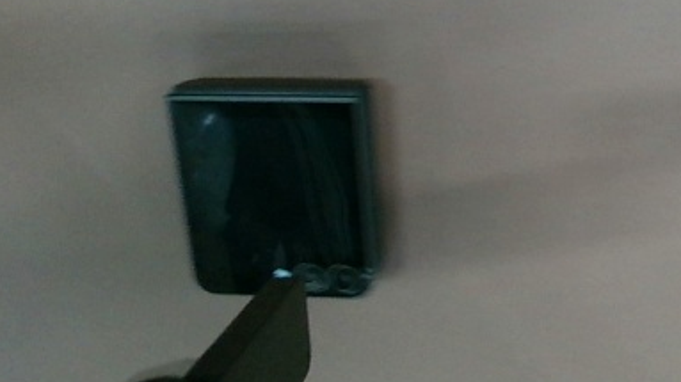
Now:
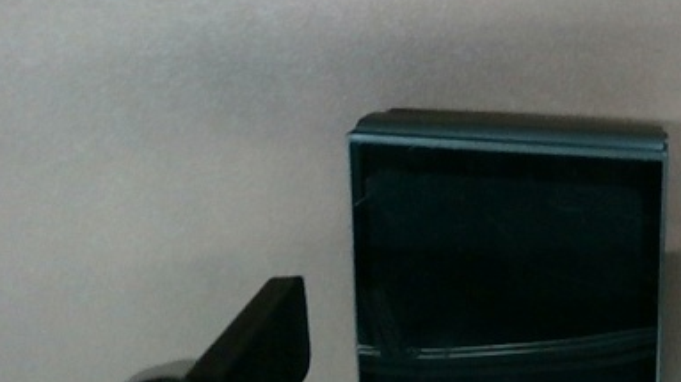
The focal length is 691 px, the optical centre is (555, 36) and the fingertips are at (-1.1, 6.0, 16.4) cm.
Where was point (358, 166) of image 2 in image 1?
[179, 119]
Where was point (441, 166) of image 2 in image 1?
[265, 112]
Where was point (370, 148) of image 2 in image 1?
[190, 105]
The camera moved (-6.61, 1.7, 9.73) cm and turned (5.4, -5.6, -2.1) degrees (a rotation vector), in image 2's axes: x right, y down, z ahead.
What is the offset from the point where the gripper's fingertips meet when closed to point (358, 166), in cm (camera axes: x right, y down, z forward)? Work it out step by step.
In image 1: (179, 119)
Lens distortion: small
With the camera's turn undone = (179, 119) rotated by (-5.4, 5.6, 2.1) degrees = (254, 168)
Parallax in x = 254 − 358 = -104 px
Pixels from centre = 254 − 555 = -301 px
Depth = (focal length × move right − pixels from centre × move ahead) ÷ parallax = (691 × (-6.61) − (-301) × 9.73) ÷ (-104) = (-4567.51 − (-2928.73)) ÷ (-104) = -1638.78 ÷ (-104) = 15.8 cm
Right of the camera = (x − centre x) × depth ÷ focal length = (358 − 555) × 15.8 ÷ 691 = -4.5 cm
Down from the camera = (y − centre y) × depth ÷ focal length = (166 − 36) × 15.8 ÷ 691 = 3.0 cm
Offset = (right, down, depth) − fingertips = (-4.5, 3.0, 15.8) − (-1.1, 6.0, 16.4) = (-3.4, -3.0, -0.6) cm
Between the fingers? no
